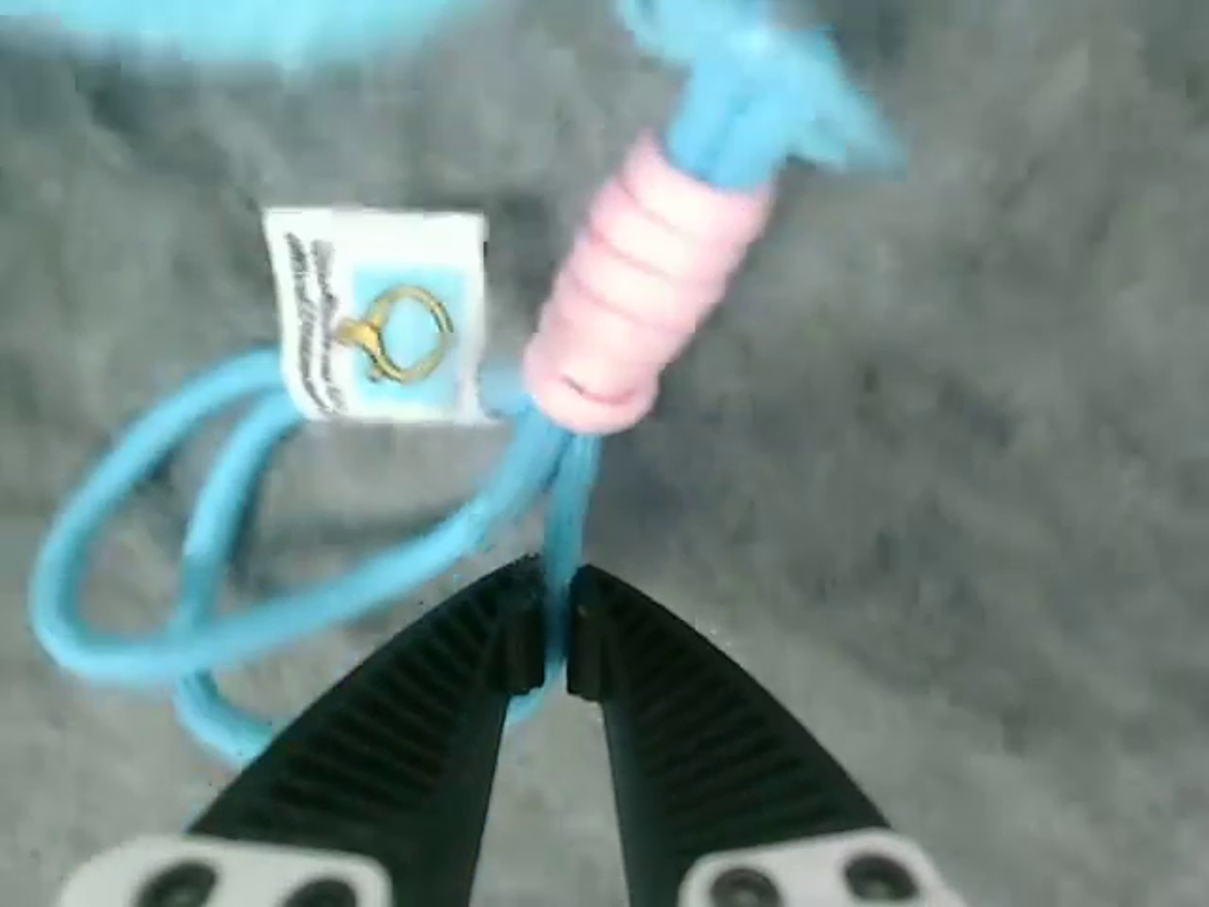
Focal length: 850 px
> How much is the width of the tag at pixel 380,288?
3 cm.
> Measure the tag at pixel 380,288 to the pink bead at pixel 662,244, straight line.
4 cm.
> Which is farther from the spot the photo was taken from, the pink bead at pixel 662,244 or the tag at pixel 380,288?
The tag.
